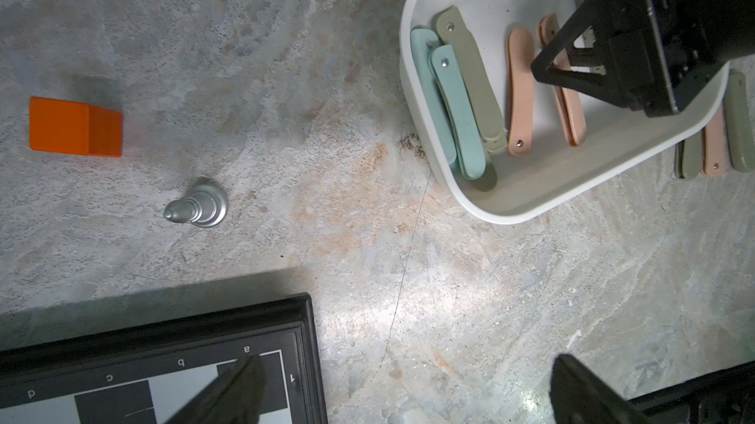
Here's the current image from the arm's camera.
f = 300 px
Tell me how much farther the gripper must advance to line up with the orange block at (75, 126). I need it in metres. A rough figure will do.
approx. 0.11 m
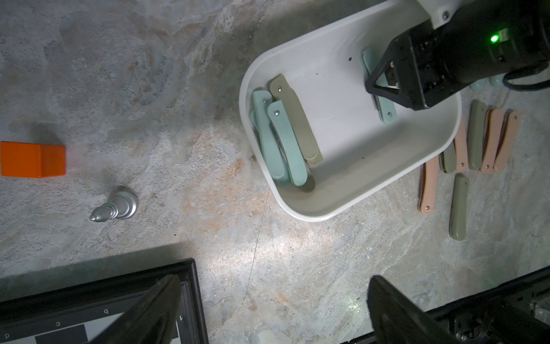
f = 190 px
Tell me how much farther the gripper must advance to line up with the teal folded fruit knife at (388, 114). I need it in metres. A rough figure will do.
approx. 0.21 m
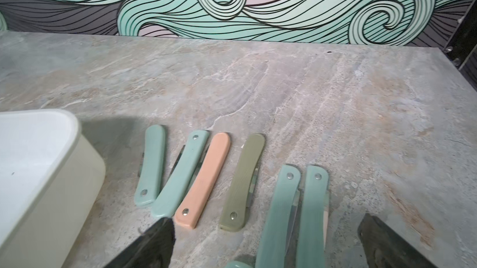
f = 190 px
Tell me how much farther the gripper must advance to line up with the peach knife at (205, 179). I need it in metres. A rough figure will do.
approx. 0.08 m
